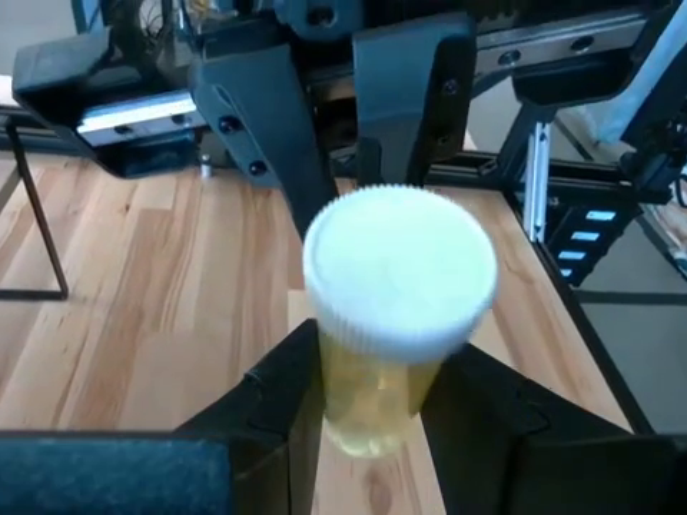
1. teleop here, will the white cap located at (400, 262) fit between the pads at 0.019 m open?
no
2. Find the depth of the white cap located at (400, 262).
The white cap located at (400, 262) sits about 0.070 m away.
